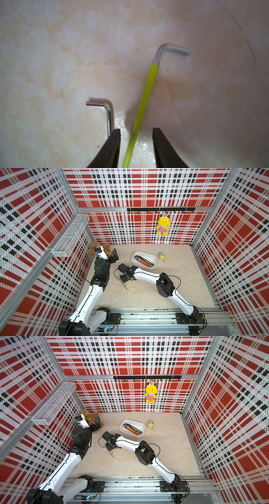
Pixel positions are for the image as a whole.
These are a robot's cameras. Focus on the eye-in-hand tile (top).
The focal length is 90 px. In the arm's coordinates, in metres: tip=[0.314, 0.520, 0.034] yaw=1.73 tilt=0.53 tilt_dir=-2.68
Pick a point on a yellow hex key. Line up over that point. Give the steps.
Yellow hex key: pixel (146, 88)
Where the gripper would land: (136, 132)
Offset right in the image ~ 0.011 m
Offset up in the image ~ 0.045 m
Image right, in the arm's axes = (cos(yaw), sin(yaw)) = (cos(1.73), sin(1.73)) = (-0.159, 0.987)
Image up, in the arm's axes = (-sin(yaw), cos(yaw)) = (-0.987, -0.159)
Move = offset right * image right + offset up * image up = 0.011 * (-0.159, 0.987) + 0.045 * (-0.987, -0.159) = (-0.046, 0.004) m
Target = tip + move = (0.314, 0.520) + (-0.046, 0.004) = (0.268, 0.524) m
Distance to move = sqrt((-0.046)**2 + 0.004**2) = 0.046 m
Already lined up (within 0.02 m)? 0.046 >= 0.02, so no
